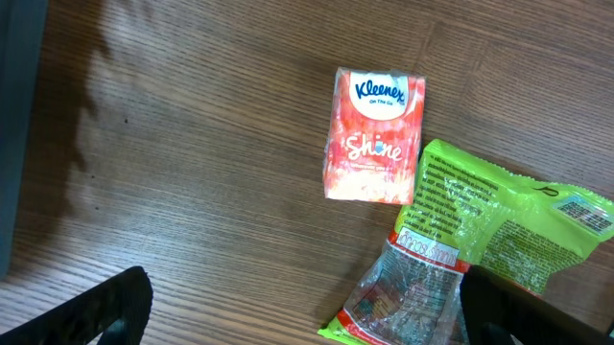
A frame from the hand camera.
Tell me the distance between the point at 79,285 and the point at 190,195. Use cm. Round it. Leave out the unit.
11
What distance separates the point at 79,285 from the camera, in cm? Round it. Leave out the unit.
23
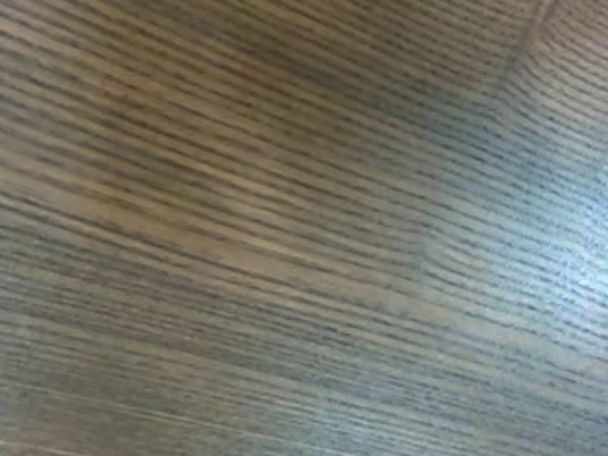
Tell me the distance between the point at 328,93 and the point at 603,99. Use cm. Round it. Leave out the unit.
7
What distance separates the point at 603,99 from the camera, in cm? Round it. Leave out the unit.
16
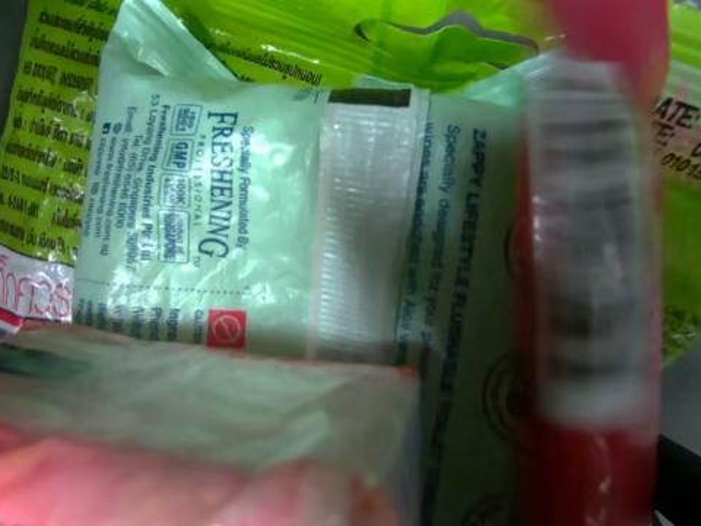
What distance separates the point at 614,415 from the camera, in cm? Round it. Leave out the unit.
7
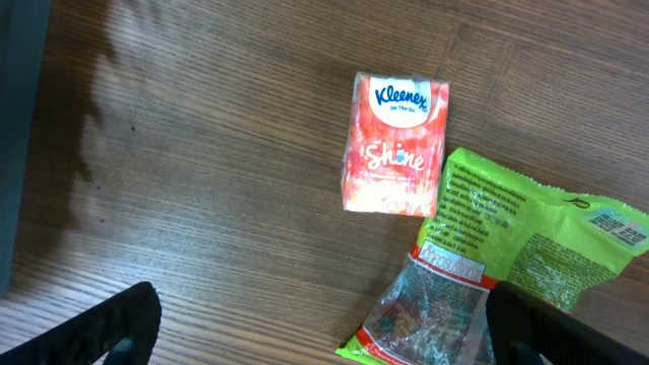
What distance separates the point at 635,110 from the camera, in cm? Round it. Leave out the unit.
21
